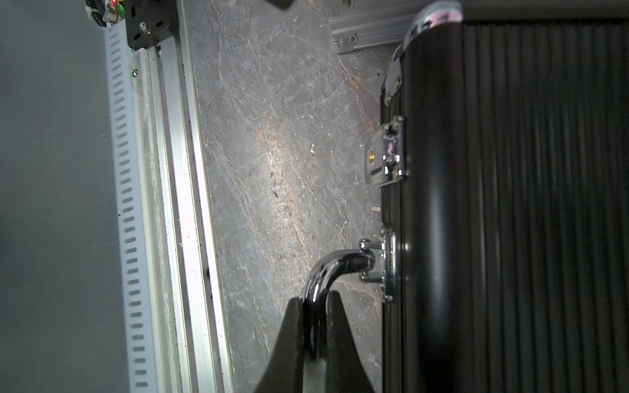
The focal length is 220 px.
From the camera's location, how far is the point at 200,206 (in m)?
0.23

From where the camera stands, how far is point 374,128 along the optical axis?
0.19 meters

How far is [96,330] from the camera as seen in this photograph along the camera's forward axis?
258mm

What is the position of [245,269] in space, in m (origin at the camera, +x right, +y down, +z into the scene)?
(-0.062, 0.071, 0.212)

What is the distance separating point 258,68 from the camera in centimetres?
22.6

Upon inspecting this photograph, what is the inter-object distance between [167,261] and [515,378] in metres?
0.28

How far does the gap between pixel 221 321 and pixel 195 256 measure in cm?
6.6

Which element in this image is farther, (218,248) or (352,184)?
(218,248)

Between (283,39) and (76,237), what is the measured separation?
33.9 centimetres

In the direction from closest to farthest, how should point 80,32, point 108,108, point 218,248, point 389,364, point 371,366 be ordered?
point 389,364
point 371,366
point 218,248
point 108,108
point 80,32

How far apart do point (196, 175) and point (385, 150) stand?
0.21 m

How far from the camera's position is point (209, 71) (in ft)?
0.80

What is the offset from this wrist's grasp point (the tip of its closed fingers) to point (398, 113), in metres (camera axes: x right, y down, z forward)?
(0.041, -0.084, 0.008)

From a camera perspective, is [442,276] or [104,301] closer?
[442,276]

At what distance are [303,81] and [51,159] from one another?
0.36 m

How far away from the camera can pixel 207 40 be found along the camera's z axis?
9.74 inches

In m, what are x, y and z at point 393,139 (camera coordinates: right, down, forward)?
(0.038, -0.022, 0.099)

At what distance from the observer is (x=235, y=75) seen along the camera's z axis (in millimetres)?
233

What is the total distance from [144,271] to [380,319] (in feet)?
0.82

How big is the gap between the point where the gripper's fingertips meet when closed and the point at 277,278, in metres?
0.11

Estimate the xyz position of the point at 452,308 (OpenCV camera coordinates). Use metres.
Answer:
(0.049, 0.038, 0.075)

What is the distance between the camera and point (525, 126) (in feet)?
0.26

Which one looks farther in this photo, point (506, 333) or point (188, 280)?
point (188, 280)

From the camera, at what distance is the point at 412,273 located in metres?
0.09

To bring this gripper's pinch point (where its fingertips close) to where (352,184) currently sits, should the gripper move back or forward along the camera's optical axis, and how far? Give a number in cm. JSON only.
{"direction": "forward", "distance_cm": 9.5}

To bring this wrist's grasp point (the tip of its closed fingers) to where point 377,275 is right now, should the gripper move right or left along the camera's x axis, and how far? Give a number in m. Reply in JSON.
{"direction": "right", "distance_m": 0.033}

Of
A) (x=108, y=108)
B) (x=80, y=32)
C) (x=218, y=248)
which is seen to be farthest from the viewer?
(x=80, y=32)
